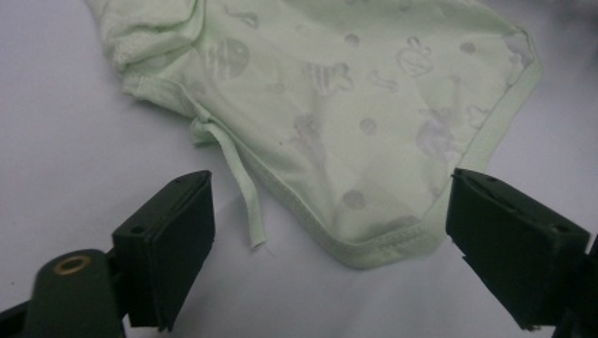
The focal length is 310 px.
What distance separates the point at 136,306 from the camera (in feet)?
0.205

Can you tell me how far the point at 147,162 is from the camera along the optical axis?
11.9 centimetres

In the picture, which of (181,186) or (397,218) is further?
(397,218)

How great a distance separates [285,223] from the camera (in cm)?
11.7

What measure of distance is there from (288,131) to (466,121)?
100 millimetres

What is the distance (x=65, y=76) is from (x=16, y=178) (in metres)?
0.049

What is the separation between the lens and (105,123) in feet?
0.405

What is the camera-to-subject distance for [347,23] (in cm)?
16.9

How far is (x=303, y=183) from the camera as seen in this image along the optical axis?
0.356 ft

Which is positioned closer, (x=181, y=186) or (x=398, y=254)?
(x=181, y=186)

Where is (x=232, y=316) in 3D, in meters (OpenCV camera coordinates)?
(-0.022, 0.048, 0.099)

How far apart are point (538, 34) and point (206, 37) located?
0.716ft

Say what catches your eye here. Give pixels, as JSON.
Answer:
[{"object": "loose tie string", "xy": [243, 190]}]

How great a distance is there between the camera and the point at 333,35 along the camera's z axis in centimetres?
16.7

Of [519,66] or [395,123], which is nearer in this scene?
[395,123]

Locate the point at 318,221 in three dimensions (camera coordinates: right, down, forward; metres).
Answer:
(0.006, 0.018, 0.106)

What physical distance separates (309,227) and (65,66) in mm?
127

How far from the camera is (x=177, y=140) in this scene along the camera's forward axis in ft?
0.411
